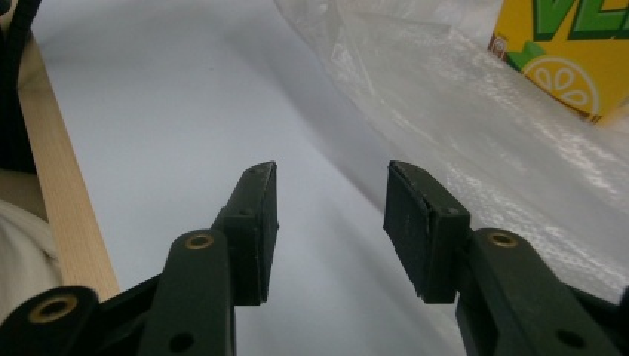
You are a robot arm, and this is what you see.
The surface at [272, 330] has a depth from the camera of 13.0 centimeters.
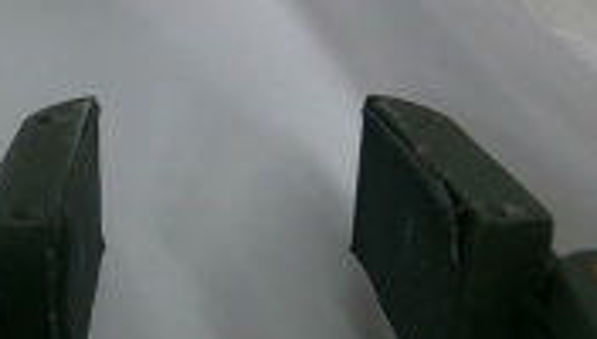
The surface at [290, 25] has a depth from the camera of 14.1 centimeters.
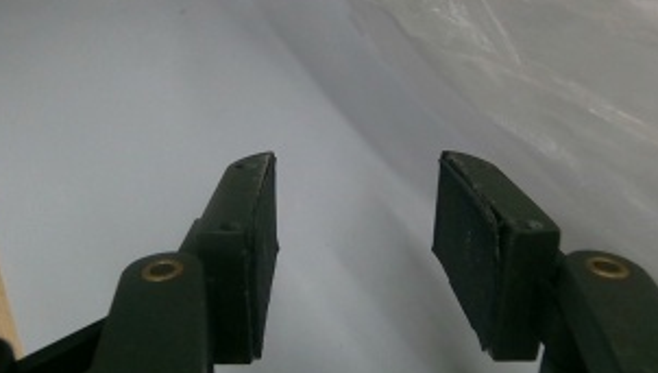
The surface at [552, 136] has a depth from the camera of 13.9 centimeters.
